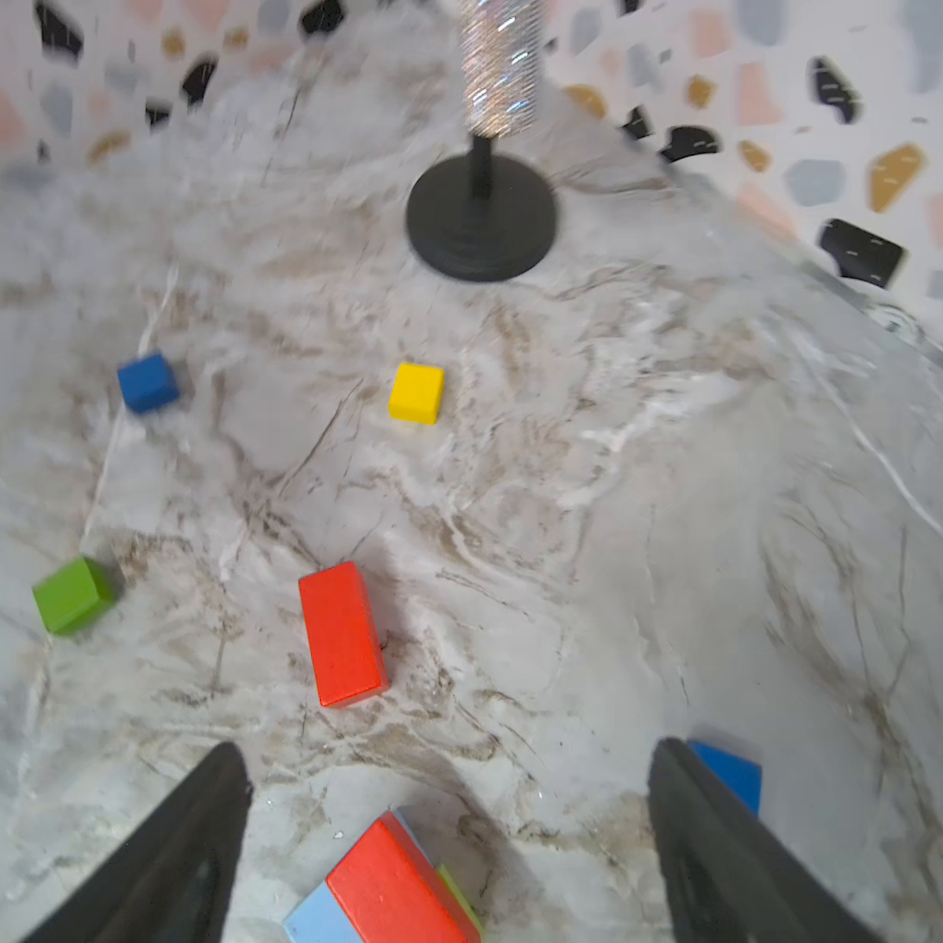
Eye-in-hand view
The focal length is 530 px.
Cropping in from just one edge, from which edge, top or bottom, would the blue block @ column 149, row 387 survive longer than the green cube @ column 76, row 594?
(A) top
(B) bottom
(B)
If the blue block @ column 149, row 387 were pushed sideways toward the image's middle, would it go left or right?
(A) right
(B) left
(A)
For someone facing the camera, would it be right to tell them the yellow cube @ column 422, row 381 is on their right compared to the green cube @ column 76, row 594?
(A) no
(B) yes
(A)
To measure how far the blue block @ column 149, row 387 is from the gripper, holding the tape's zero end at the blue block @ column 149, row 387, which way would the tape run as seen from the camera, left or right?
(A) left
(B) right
(B)
